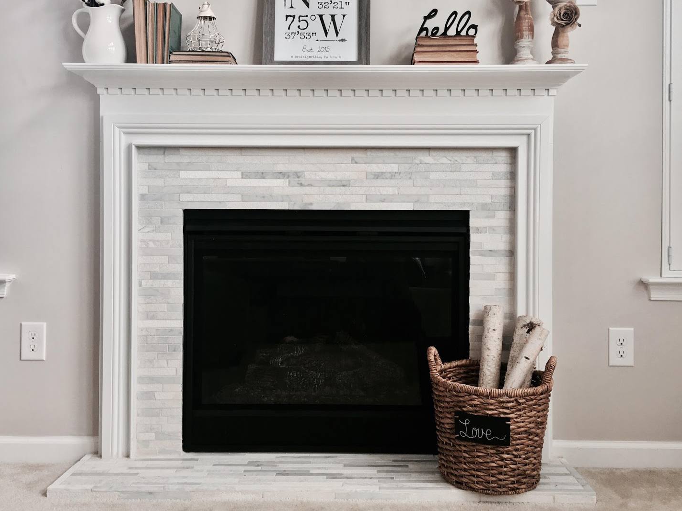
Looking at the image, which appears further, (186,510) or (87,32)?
(87,32)

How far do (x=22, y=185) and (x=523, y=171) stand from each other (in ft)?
5.29

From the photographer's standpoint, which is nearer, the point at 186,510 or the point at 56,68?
the point at 186,510

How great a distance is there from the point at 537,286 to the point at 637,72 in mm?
766

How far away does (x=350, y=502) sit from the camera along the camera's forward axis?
1461 millimetres

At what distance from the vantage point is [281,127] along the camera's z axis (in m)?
1.65

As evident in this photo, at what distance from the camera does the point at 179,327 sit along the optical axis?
1.69 meters

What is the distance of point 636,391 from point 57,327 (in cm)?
192

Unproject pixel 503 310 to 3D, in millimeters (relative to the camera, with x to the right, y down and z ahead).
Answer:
(515, 173, 1696)

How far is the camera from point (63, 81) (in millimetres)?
1712

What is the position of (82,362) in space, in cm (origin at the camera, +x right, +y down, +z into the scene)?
(-86, 35, 174)

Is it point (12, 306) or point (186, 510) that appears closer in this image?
point (186, 510)

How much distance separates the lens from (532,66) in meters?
1.55

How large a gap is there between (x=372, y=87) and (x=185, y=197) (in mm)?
682

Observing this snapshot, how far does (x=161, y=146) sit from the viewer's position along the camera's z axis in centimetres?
167

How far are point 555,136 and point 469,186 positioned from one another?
13.0 inches

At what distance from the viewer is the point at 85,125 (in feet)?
5.63

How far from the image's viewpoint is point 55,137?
67.6 inches

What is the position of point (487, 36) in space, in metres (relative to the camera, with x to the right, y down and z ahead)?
(0.47, -0.71, 1.72)

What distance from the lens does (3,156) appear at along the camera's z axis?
5.62ft

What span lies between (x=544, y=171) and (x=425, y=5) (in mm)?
655
